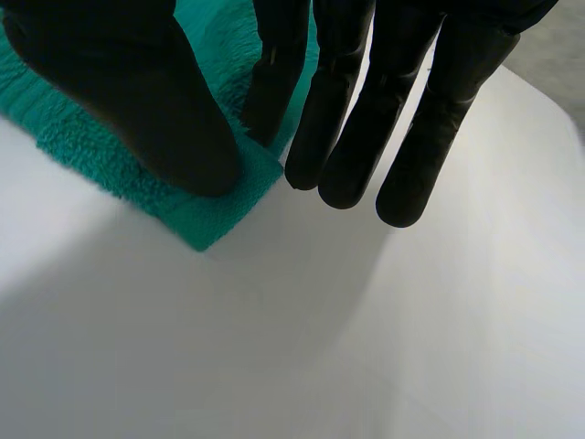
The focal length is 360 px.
hey which is further back, the point at column 527, row 142 or the point at column 562, row 42 The point at column 562, row 42
Checking: how far is the point at column 549, row 18 from my camera right now? 45.8cm
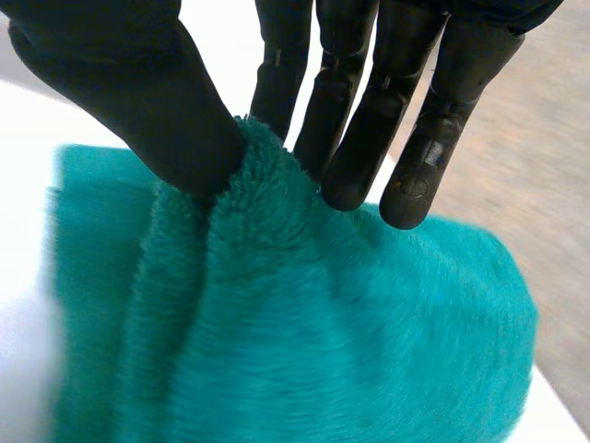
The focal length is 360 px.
hey which is further back, the point at column 516, row 221 or the point at column 587, row 265 The point at column 516, row 221
Checking: how far is the point at column 529, row 178 from my camera right now? 58.1cm
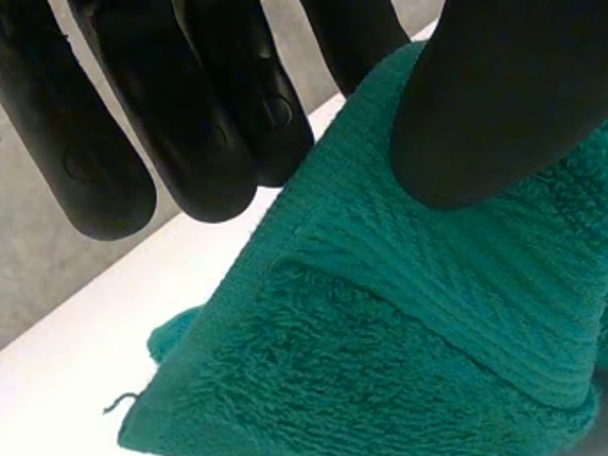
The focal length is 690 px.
hey which is further back, the point at column 80, row 51 or the point at column 605, row 389 The point at column 80, row 51
Checking: how far is the point at column 44, row 388 from my camera right now? 50.5cm
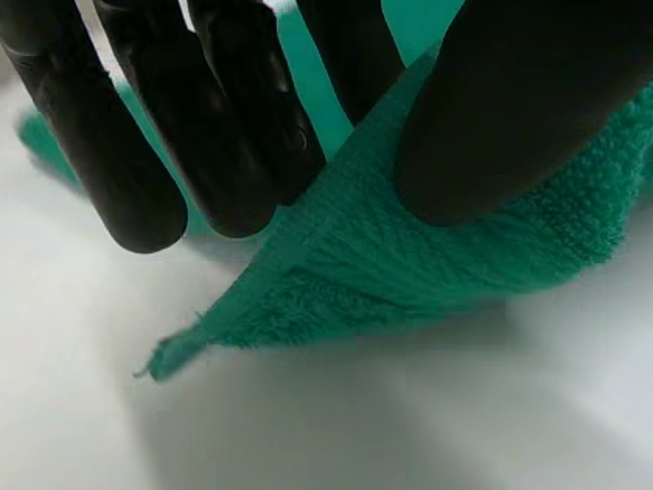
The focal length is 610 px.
hey which is further back, the point at column 310, row 448 or the point at column 42, row 339 The point at column 42, row 339
Checking: how far is the point at column 62, row 479 from my camera right now? 17.6cm
